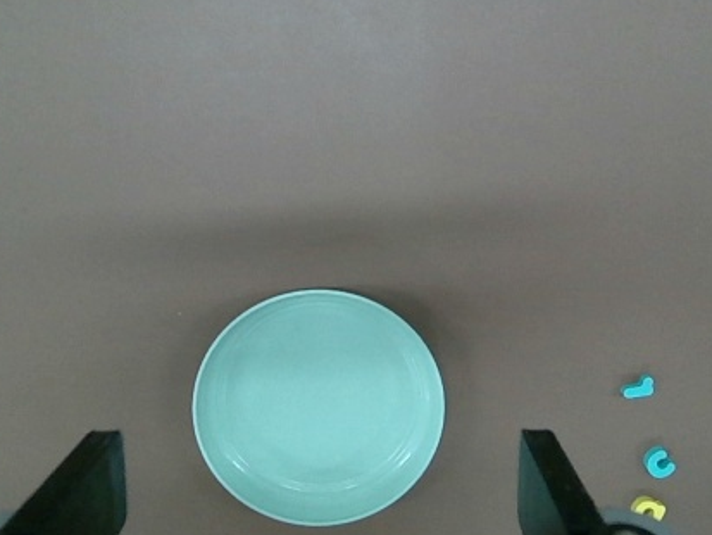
Are my finger tips less than 600 mm off from the green plate at (319, 392)?
A) No
B) Yes
B) Yes
